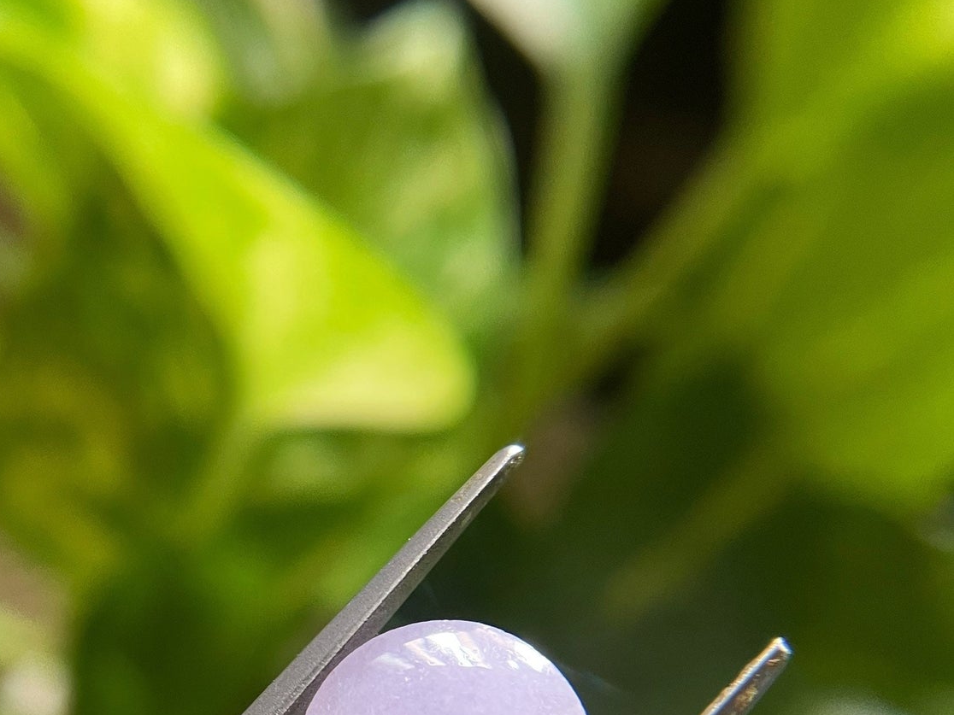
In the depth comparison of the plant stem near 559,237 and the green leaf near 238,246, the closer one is the green leaf.
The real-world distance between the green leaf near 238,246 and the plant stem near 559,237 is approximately 6.2 cm.
